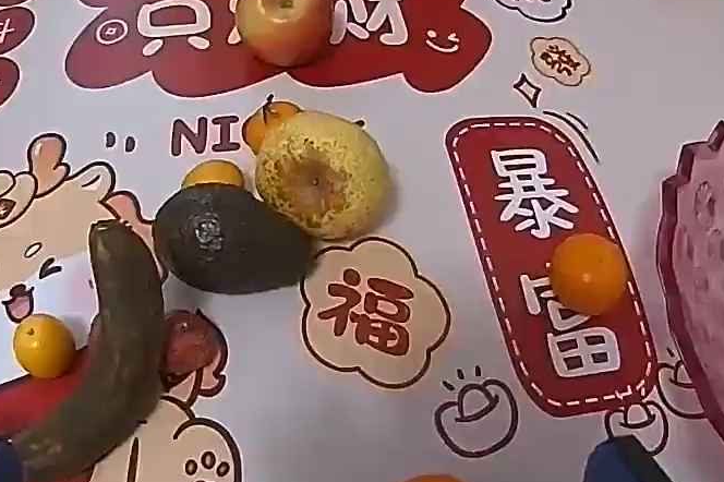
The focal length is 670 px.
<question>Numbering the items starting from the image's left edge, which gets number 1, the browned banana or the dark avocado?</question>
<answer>the browned banana</answer>
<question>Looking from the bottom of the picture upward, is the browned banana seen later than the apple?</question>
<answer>no</answer>
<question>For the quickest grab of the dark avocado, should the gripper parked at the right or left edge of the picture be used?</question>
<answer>left</answer>
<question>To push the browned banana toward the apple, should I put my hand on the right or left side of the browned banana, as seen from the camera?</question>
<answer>left</answer>
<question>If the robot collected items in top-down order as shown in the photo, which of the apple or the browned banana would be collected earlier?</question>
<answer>the apple</answer>
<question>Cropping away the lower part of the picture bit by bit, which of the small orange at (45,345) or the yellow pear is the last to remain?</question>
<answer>the yellow pear</answer>
